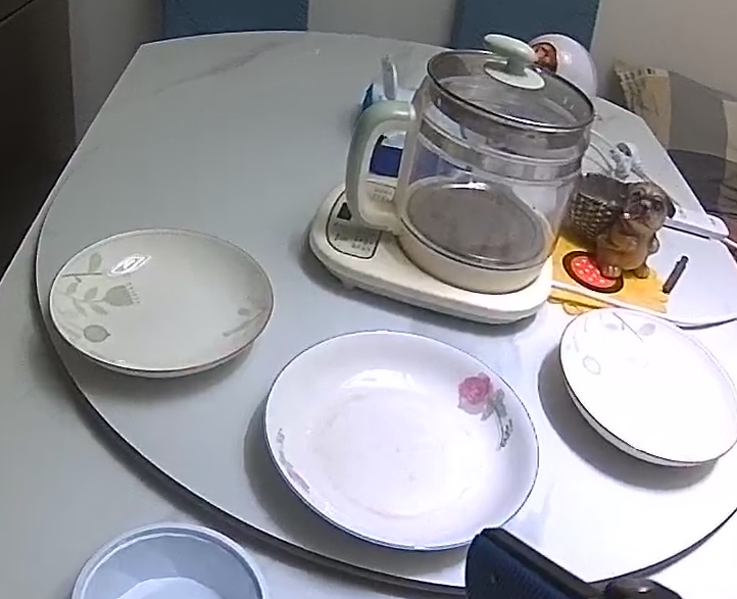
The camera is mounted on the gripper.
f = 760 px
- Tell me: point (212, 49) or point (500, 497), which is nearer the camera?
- point (500, 497)
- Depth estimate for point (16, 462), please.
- 20.7 in
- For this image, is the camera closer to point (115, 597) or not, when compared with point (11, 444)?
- yes
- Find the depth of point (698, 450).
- 24.4 in
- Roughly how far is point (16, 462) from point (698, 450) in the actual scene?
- 22.2 in
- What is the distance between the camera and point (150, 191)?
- 32.1 in
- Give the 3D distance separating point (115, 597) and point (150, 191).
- 19.0 in
